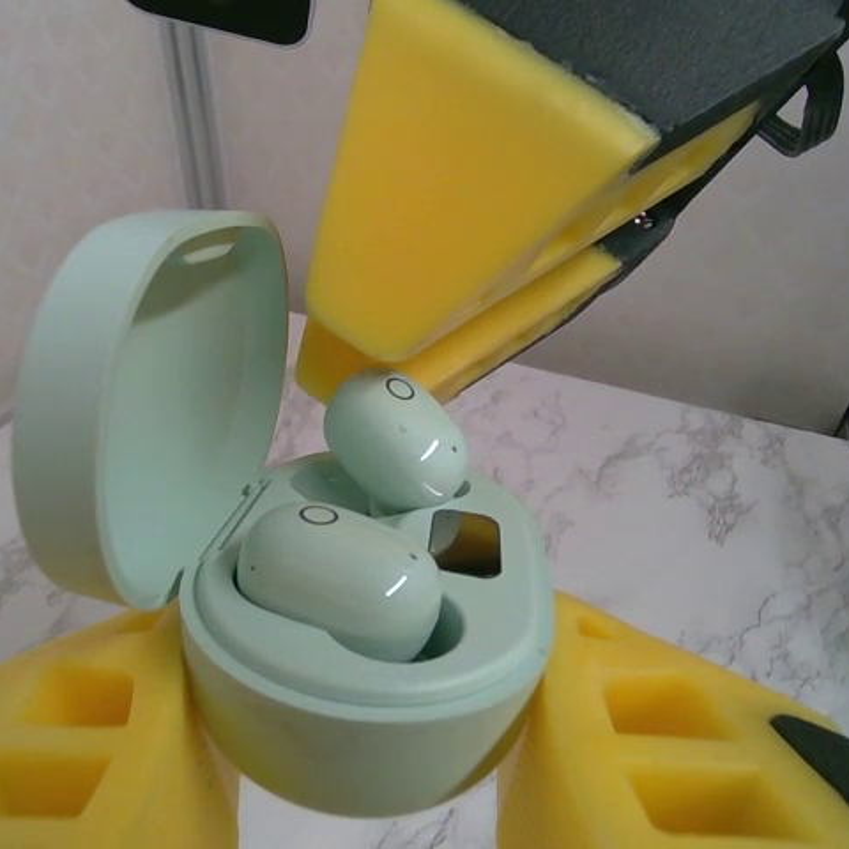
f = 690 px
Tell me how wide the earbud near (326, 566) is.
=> around 1.3 cm
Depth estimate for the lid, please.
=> around 10.2 cm
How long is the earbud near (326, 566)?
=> around 2.2 cm
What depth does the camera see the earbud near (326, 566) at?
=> around 7.1 cm
